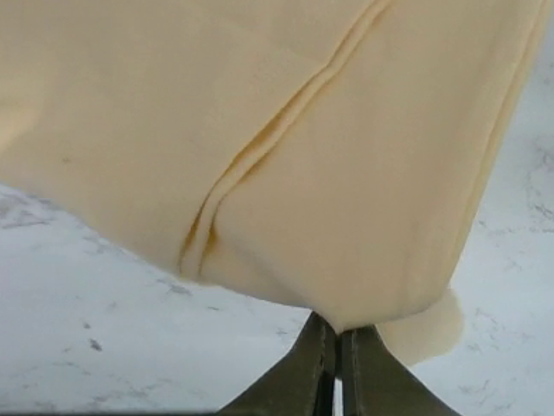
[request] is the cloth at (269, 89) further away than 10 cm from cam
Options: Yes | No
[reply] Yes
